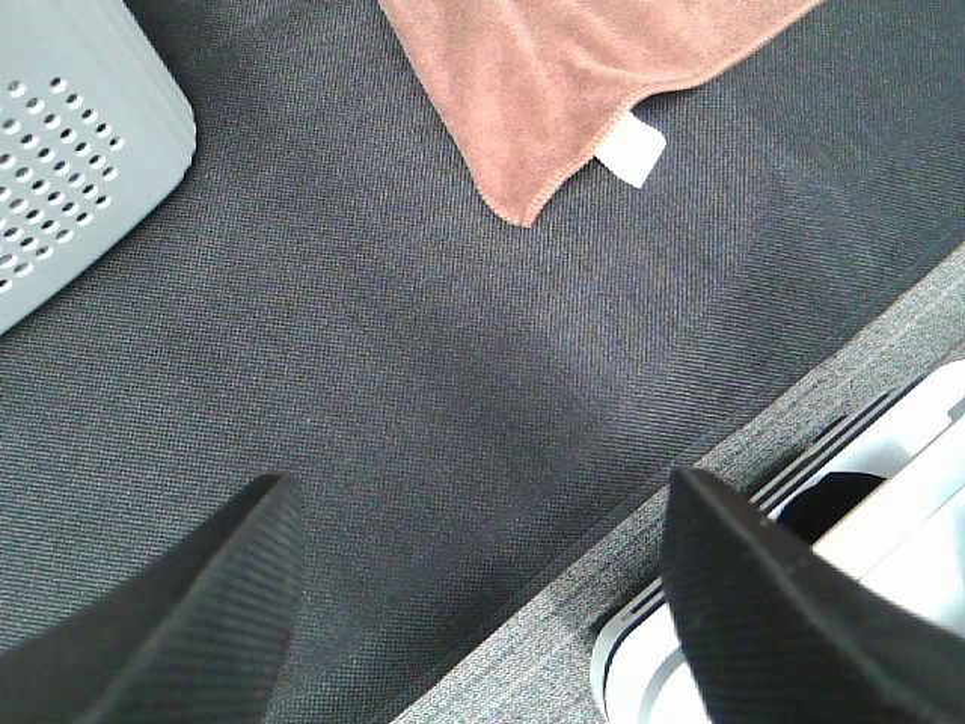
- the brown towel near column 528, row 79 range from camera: 0.353 metres
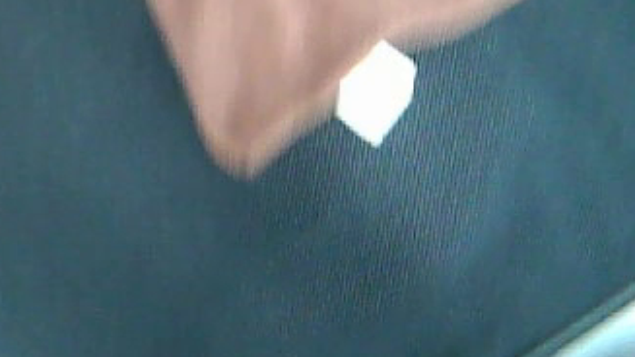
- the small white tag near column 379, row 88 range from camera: 0.392 metres
